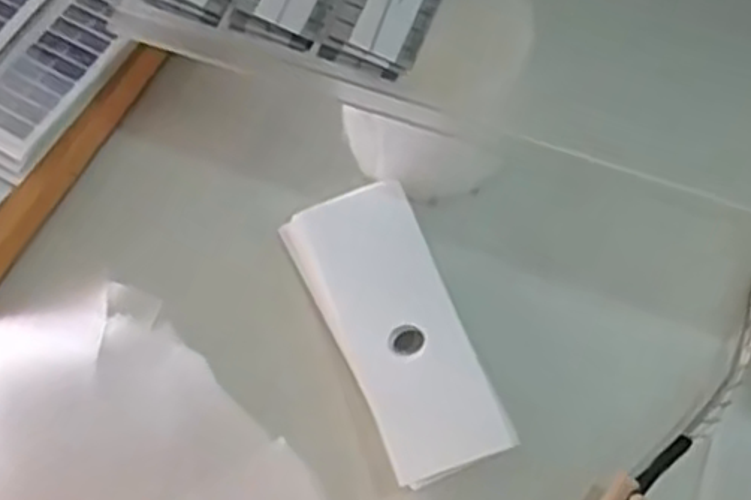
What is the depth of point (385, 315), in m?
0.41
